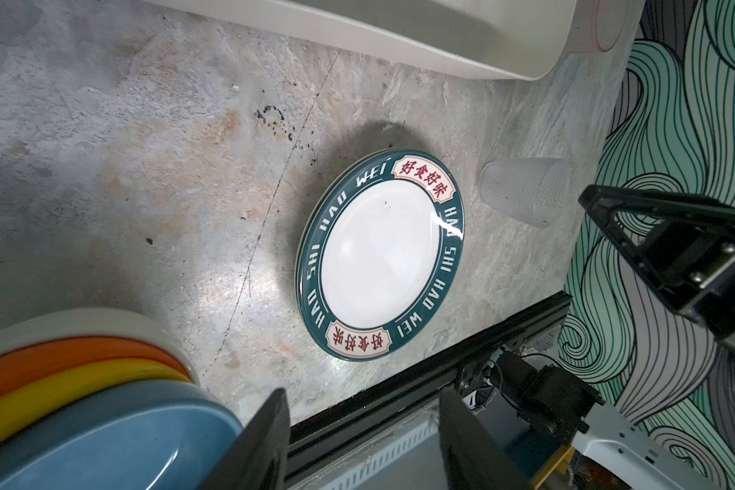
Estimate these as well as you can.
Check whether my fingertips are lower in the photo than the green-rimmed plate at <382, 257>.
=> yes
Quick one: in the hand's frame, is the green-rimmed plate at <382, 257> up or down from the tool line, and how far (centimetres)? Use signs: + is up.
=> -7.6
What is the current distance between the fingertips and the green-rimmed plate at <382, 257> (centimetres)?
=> 22.3
